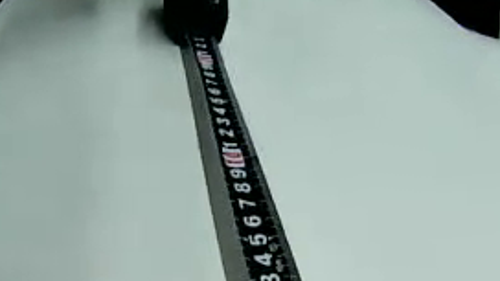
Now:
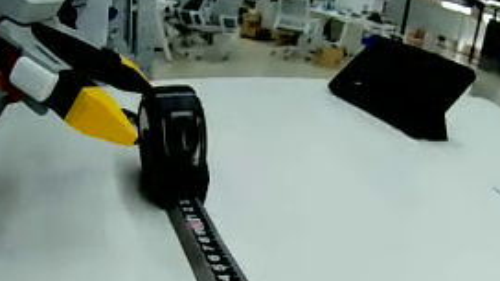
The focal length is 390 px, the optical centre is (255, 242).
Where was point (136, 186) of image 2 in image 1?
[155, 21]
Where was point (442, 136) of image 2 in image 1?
[494, 33]
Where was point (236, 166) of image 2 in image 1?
[264, 15]
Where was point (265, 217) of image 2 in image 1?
[281, 65]
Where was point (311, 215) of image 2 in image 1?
[331, 71]
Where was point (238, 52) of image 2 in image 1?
out of view
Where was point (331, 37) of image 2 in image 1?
out of view
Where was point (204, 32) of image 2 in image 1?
out of view
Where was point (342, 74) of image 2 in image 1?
out of view
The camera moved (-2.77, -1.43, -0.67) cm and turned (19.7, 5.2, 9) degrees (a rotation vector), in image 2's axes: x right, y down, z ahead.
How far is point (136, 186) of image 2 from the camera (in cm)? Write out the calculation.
Match in image 1: (155, 21)
Lens distortion: too large to triangulate
Estimated depth ≈ 32.5 cm
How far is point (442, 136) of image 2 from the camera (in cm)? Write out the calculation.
Match in image 1: (494, 33)
Lens distortion: too large to triangulate
Estimated depth ≈ 52.4 cm
